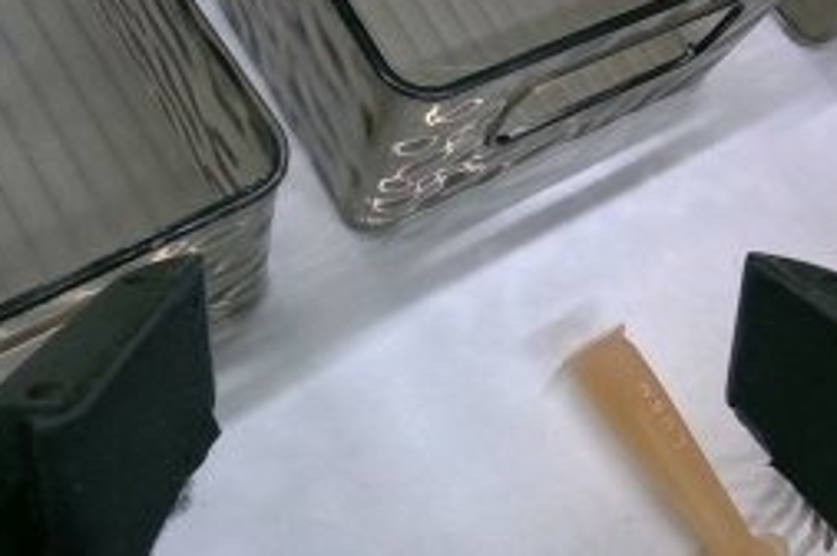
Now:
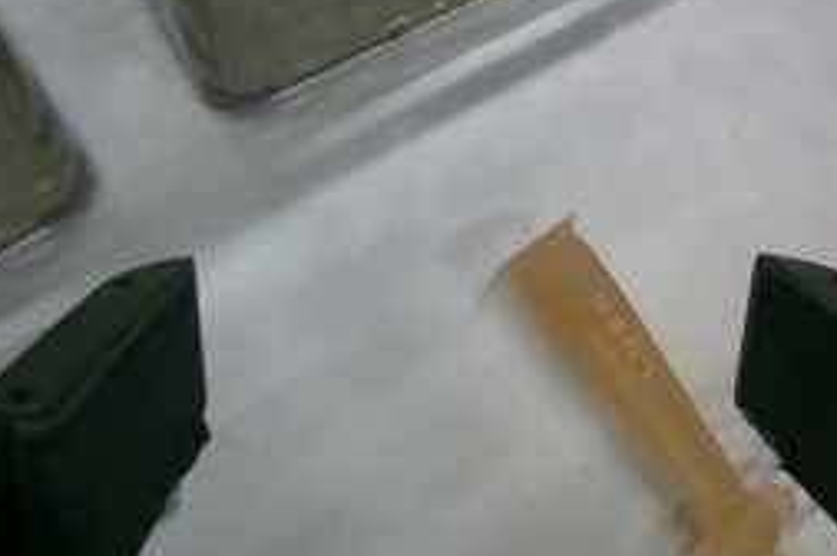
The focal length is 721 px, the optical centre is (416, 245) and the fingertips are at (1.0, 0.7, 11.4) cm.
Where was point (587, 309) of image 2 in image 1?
[635, 394]
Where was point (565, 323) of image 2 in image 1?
[616, 404]
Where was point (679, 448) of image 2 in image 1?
[703, 502]
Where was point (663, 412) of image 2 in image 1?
[690, 474]
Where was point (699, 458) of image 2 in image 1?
[717, 511]
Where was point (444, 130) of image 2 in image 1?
[522, 252]
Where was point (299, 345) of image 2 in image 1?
[414, 413]
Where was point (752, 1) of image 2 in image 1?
[747, 160]
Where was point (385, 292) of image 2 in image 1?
[479, 375]
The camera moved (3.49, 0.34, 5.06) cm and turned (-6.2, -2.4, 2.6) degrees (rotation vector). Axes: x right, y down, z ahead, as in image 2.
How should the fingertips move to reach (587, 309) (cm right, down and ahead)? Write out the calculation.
Same point in image 1: (635, 394)
Lens distortion: small
Corrected for the turn = (635, 394) rotated by (6.2, 2.4, -2.6) degrees = (670, 305)
Parallax in x = 670 - 587 = 83 px
Pixels from centre = 670 - 416 = 254 px
Depth = (focal length · move right - pixels from centre · move ahead) / parallax = (721 · 3.49 - 254 · 5.06) / 83 = (2516.29 - 1285.24) / 83 = 1231.05 / 83 = 14.8 cm
Right of the camera = (x - centre x) · depth / focal length = (587 - 416) · 14.8 / 721 = 3.5 cm
Down from the camera = (y - centre y) · depth / focal length = (309 - 245) · 14.8 / 721 = 1.3 cm
From the fingertips = (right, down, depth) - fingertips = (3.5, 1.3, 14.8) - (1.0, 0.7, 11.4) = (2.5, 0.6, 3.4) cm
Between the fingers? no
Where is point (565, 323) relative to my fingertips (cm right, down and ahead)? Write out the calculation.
Same point in image 1: (616, 404)
Lens distortion: small
Corrected for the turn = (616, 404) rotated by (6.2, 2.4, -2.6) degrees = (650, 315)
Parallax in x = 650 - 565 = 85 px
Pixels from centre = 650 - 416 = 234 px
Depth = (focal length · move right - pixels from centre · move ahead) / parallax = (721 · 3.49 - 234 · 5.06) / 85 = (2516.29 - 1184.04) / 85 = 1332.25 / 85 = 15.7 cm
Right of the camera = (x - centre x) · depth / focal length = (565 - 416) · 15.7 / 721 = 3.2 cm
Down from the camera = (y - centre y) · depth / focal length = (323 - 245) · 15.7 / 721 = 1.7 cm
From the fingertips = (right, down, depth) - fingertips = (3.2, 1.7, 15.7) - (1.0, 0.7, 11.4) = (2.2, 1.0, 4.3) cm
Between the fingers? no
